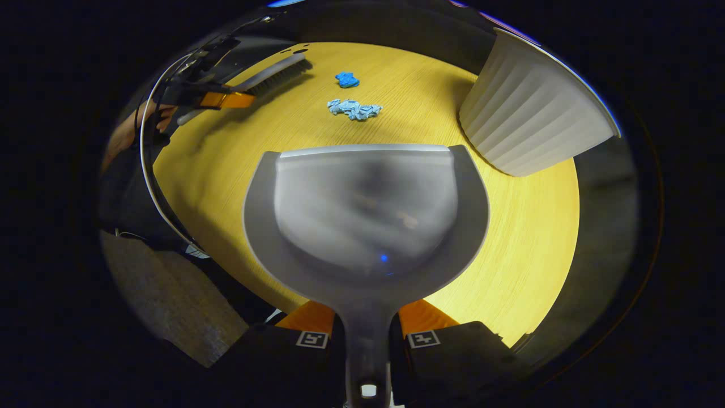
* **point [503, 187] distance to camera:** 8.9 inches
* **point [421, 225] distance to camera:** 6.1 inches
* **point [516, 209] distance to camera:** 8.5 inches
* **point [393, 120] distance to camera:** 9.9 inches
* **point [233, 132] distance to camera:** 10.2 inches
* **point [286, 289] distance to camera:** 7.8 inches
